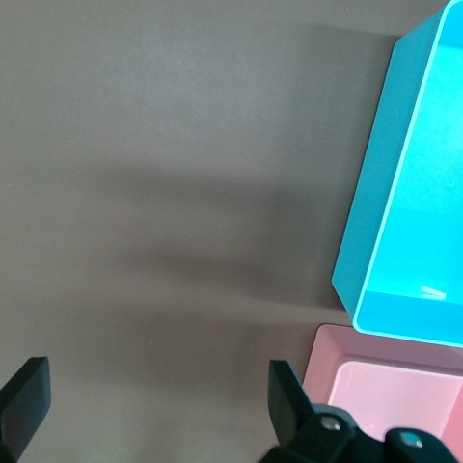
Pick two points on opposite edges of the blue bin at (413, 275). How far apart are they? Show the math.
Physical size ≈ 31.6 cm
Opposite edges: (413, 31), (413, 340)
Size in the image = 340 - 31 = 309 px
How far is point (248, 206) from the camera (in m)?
0.463
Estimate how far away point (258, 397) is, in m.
0.541
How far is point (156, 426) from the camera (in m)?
0.562
